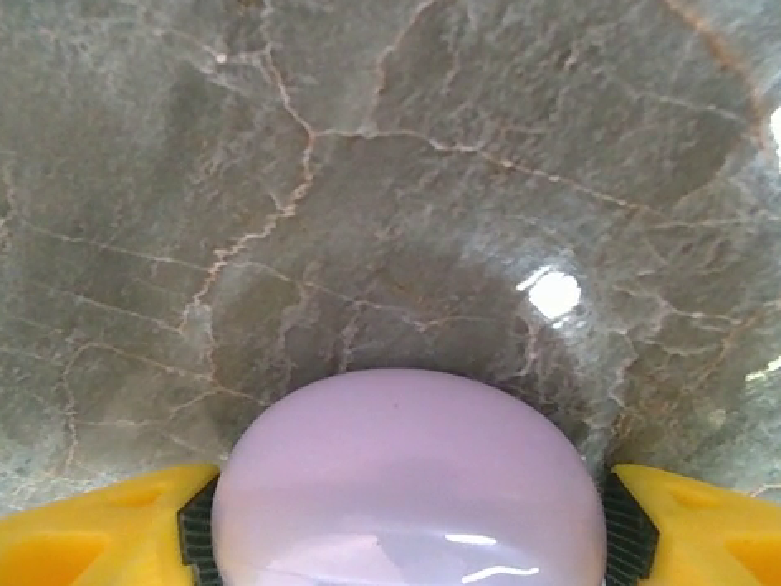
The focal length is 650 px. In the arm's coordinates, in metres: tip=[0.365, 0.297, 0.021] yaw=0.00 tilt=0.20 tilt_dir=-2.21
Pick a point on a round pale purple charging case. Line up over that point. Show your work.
Round pale purple charging case: at (409, 512)
Spot straight below the gripper: (414, 492)
Error right in the picture ≈ 0.001 m
Error up in the picture ≈ 0.018 m (measured parallel to the ground, though from here the point appears below the landing spot)
Picture right, in the arm's axes = (cos(yaw), sin(yaw)) = (cos(0.00), sin(0.00)) = (1.000, 0.000)
Picture up, in the arm's axes = (-sin(yaw), cos(yaw)) = (0.000, 1.000)
Move = error right × picture right + error up × picture up = 0.001 × (1.000, 0.000) + 0.018 × (0.000, 1.000) = (0.001, 0.018) m
Target = tip + move = (0.365, 0.297) + (0.001, 0.018) = (0.366, 0.315) m
Length of the move = √(0.001² + 0.018²) = 0.018 m
Lined up before moving (within 0.02 m)? 0.018 < 0.02, so yes
